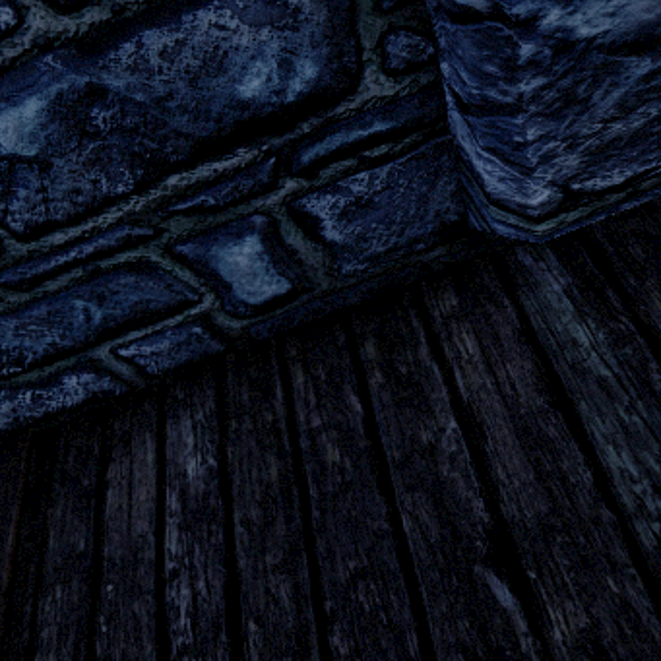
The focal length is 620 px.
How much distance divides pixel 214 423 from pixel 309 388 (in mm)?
326

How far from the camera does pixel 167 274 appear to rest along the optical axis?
5.51 ft

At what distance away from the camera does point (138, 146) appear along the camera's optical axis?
1339 millimetres

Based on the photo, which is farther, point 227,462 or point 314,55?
point 227,462

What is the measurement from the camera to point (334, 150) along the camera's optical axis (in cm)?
146

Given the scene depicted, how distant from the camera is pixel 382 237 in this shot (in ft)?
5.65

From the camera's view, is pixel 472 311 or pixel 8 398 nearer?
pixel 472 311

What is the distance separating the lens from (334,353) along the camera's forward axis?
1865 millimetres

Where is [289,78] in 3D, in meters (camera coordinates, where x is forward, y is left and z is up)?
(1.29, 0.09, 0.54)

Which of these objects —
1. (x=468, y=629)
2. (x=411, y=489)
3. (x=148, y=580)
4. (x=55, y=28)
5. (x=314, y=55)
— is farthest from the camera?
(x=148, y=580)

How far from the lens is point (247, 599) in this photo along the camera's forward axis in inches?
62.3

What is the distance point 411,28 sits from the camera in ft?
4.12

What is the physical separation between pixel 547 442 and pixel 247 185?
92cm

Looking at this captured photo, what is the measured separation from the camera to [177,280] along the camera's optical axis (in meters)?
1.71

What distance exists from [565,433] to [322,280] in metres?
0.74

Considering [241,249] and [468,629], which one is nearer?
[468,629]

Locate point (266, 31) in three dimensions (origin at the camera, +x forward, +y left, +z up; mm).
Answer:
(1195, 131, 594)

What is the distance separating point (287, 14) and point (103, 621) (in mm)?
1616

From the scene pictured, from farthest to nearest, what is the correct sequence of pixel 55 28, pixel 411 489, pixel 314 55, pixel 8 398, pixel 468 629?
1. pixel 8 398
2. pixel 411 489
3. pixel 468 629
4. pixel 314 55
5. pixel 55 28

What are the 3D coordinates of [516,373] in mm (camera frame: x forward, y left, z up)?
(1626, -448, -101)

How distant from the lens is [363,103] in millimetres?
1373

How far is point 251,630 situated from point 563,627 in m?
0.70

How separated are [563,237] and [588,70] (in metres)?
0.69
